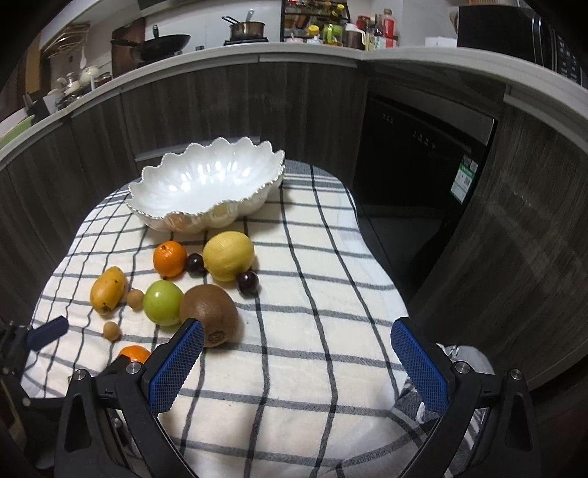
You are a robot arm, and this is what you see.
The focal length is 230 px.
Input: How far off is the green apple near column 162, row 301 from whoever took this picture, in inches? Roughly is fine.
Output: approximately 7 inches
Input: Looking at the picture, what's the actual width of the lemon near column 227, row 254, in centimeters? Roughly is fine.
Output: approximately 6 centimeters
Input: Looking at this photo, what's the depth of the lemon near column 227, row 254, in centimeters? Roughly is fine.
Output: approximately 23 centimeters
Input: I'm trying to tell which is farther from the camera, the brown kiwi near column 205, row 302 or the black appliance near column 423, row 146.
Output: the black appliance
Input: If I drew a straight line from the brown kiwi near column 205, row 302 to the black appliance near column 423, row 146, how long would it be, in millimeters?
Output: approximately 534 millimeters
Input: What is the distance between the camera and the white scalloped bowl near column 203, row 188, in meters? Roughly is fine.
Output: approximately 0.42 meters
